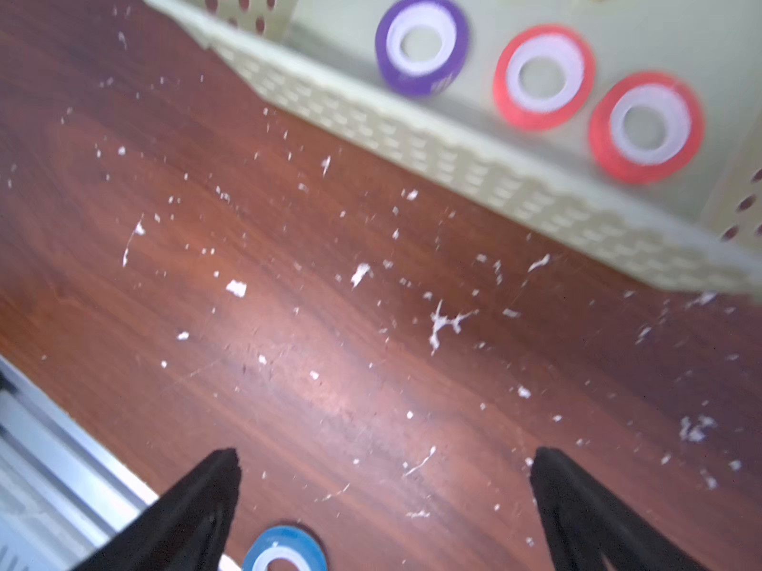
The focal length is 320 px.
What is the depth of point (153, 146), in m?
0.229
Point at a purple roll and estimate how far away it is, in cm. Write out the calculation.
Location: (413, 78)
Opposite edges: (375, 48), (467, 48)
Size in the image = 467 - 375 = 92 px
Physical size ≈ 5.7 cm
Depth = focal length * physical size / size in the image = 320 * 5.7 / 92 = 19.8 cm
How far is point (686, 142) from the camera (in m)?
0.176
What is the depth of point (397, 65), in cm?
20.0
